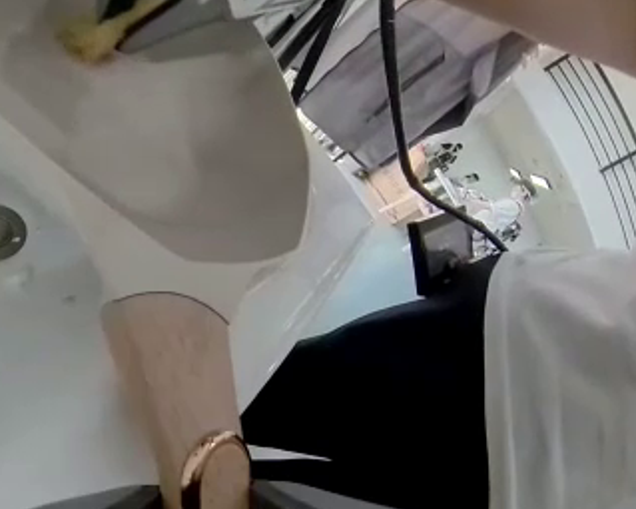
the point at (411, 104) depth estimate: 775 mm
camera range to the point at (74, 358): 140 mm
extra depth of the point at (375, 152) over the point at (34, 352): 706 mm
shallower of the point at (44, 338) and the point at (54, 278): the point at (44, 338)
